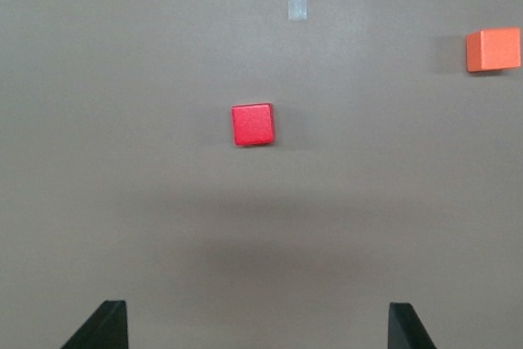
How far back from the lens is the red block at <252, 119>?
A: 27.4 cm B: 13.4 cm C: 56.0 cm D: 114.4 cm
C: 56.0 cm
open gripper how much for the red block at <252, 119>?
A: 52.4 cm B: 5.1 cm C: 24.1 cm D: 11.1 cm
B: 5.1 cm
